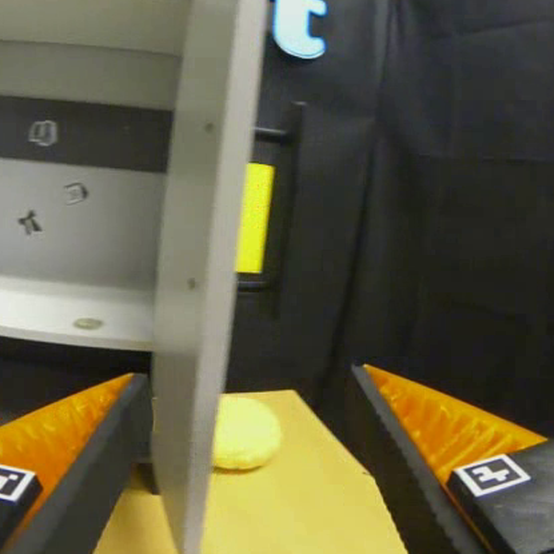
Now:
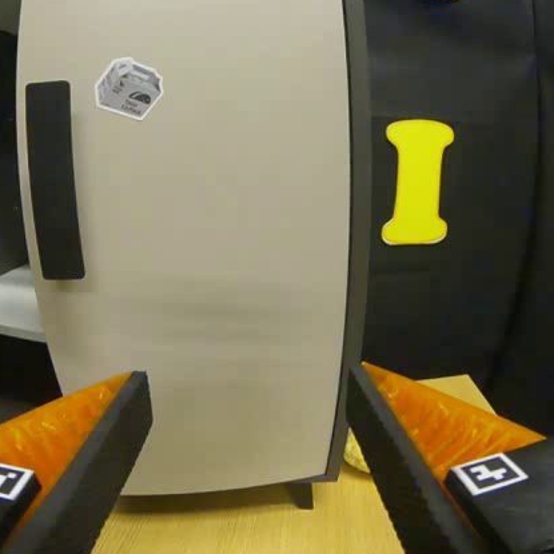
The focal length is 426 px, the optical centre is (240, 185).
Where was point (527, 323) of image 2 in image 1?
[348, 351]
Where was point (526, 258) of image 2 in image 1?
[346, 292]
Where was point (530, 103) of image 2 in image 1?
[362, 157]
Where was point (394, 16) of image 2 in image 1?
hidden
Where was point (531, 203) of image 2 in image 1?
[353, 244]
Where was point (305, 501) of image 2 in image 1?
[143, 491]
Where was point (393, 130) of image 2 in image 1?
hidden
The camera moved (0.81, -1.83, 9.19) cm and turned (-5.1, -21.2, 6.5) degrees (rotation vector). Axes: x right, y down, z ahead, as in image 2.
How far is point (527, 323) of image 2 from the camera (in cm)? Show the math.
In image 1: (348, 351)
Lens distortion: too large to triangulate
Depth by eye ≈ 85.5 cm
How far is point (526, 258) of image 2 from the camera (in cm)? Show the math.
In image 1: (346, 292)
Lens distortion: too large to triangulate
Depth by eye ≈ 87.4 cm
